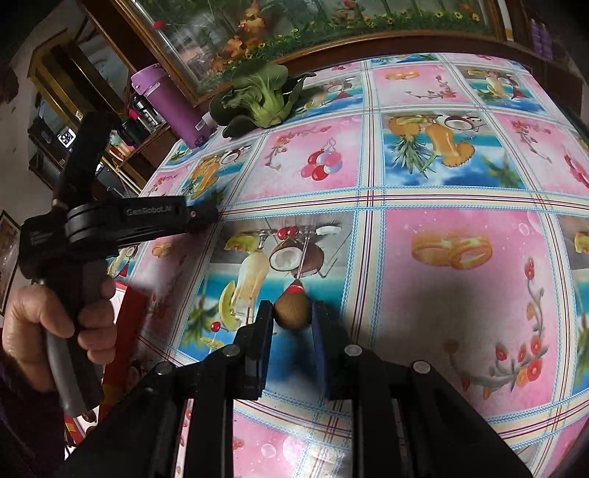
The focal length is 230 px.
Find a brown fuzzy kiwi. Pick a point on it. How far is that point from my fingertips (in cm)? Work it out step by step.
Where the fingertips would meet: pixel (293, 311), depth ~ 12.9 cm
Brown fuzzy kiwi: pixel (290, 313), depth ~ 11.3 cm
Forward = object depth - fingertip depth = 11.3 - 12.9 = -1.6 cm
Right of the fingertips ~ -0.2 cm
Down from the fingertips ~ -0.3 cm
Total distance = sqrt(forward**2 + right**2 + down**2) = sqrt((-1.6)**2 + (-0.2)**2 + (-0.3)**2) = 1.6 cm
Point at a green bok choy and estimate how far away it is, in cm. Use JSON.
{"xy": [261, 96], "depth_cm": 24.8}
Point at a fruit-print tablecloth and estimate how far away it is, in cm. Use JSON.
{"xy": [423, 176], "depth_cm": 14.3}
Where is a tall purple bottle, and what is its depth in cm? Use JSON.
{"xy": [172, 106], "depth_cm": 32.9}
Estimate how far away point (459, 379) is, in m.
0.074
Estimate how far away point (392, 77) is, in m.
0.239
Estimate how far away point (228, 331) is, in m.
0.145
